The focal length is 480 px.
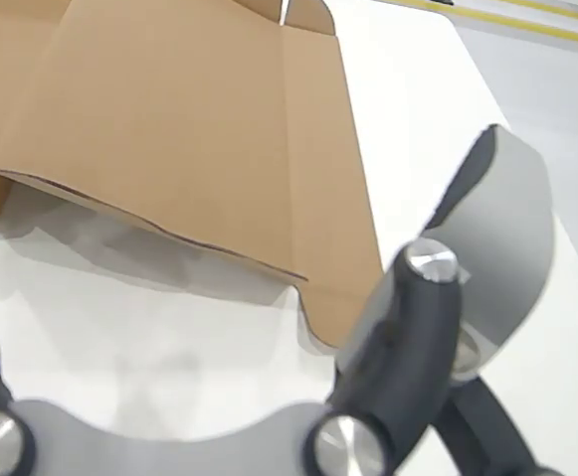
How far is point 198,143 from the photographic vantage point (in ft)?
1.095

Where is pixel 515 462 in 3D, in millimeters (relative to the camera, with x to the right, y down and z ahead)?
(33, 33, 87)

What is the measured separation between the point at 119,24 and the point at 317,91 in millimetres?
196

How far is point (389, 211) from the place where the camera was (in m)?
0.402

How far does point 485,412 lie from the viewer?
93 millimetres

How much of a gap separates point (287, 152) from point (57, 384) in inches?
9.40

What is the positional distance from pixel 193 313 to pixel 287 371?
0.206 ft

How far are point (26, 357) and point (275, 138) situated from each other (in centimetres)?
24.2

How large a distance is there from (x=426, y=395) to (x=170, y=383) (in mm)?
225

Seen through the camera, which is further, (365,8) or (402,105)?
(365,8)

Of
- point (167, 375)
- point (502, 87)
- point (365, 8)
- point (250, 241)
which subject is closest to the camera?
point (167, 375)

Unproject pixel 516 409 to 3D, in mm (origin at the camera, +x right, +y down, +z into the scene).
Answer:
(135, 101, 346)

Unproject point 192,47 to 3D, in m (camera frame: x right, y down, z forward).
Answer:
(-0.077, -0.160, 0.380)

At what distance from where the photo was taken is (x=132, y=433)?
257 millimetres

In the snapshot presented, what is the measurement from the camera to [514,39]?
248.6cm

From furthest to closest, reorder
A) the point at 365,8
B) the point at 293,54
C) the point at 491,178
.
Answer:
the point at 365,8, the point at 293,54, the point at 491,178

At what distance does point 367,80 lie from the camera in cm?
49.4

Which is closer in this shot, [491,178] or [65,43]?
[491,178]

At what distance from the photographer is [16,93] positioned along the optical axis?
1.098ft

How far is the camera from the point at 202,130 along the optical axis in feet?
1.122

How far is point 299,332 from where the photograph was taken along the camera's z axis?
32.1 cm

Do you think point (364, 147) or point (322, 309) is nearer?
point (322, 309)
